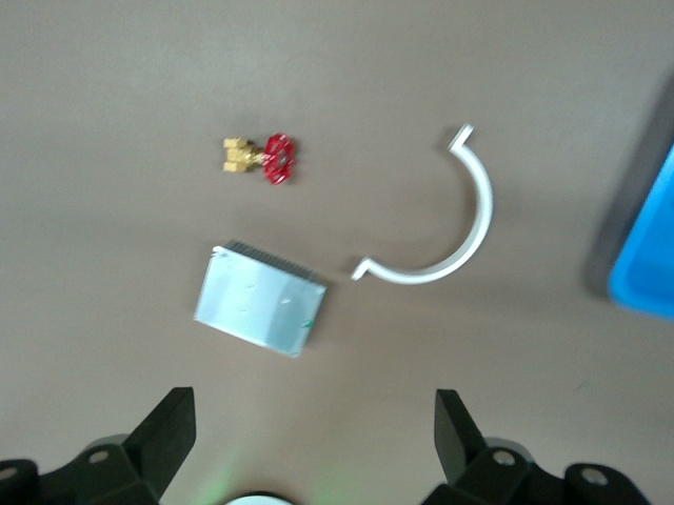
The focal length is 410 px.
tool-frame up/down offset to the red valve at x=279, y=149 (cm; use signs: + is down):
-14.8
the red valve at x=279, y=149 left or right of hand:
left
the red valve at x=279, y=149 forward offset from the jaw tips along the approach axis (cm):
26.0
